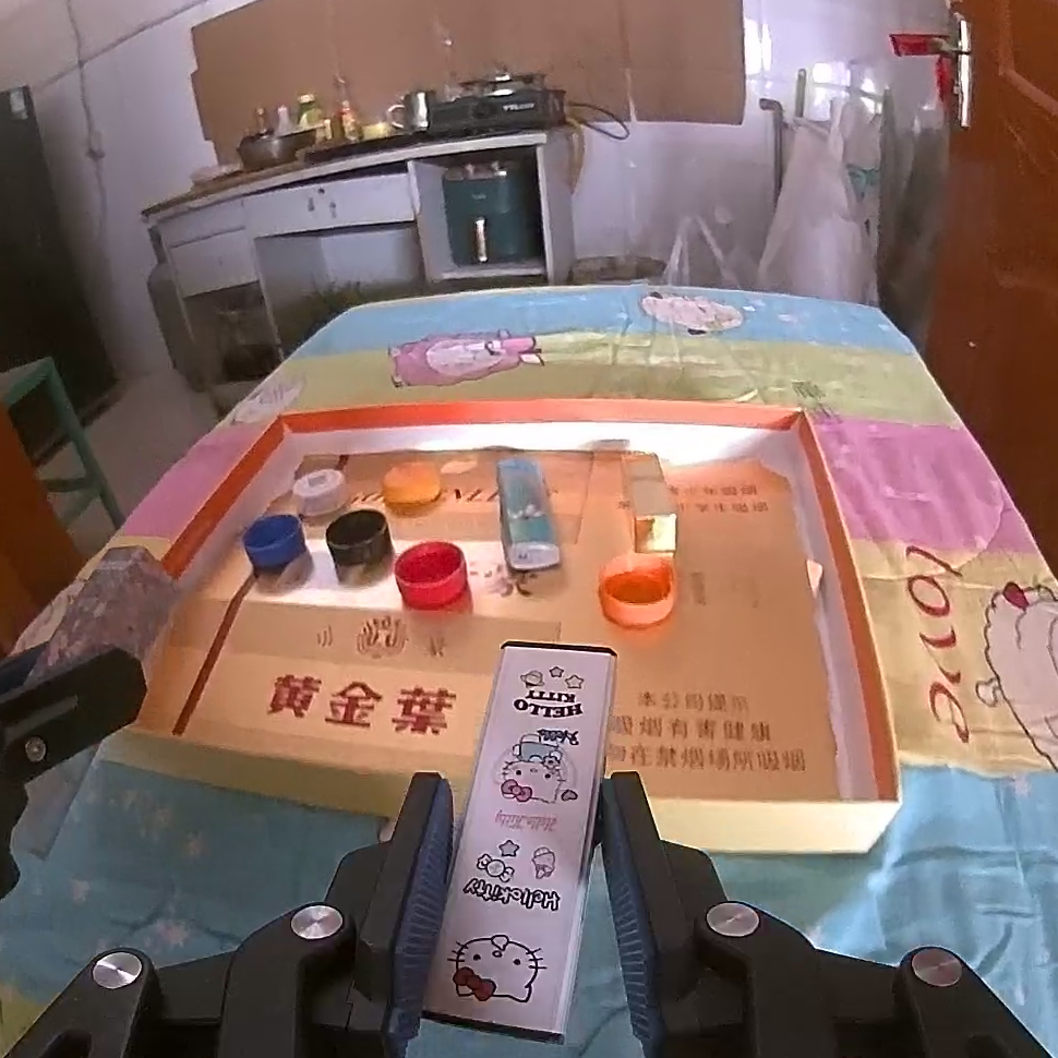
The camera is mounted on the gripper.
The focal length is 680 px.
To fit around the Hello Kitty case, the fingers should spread 0.9 inches.
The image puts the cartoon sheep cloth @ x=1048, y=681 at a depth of 8.7 inches.
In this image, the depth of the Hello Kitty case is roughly 4.2 inches.
